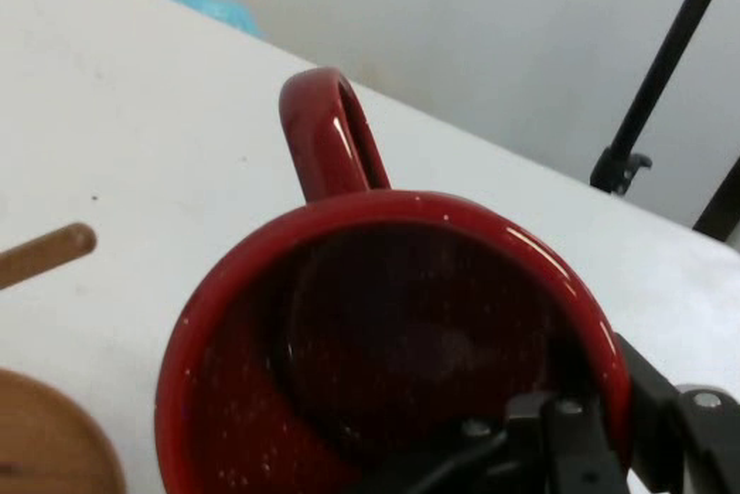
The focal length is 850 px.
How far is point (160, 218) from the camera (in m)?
0.466
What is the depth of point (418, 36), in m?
1.021
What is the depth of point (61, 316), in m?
0.408
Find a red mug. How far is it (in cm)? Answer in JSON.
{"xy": [382, 314], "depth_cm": 22.2}
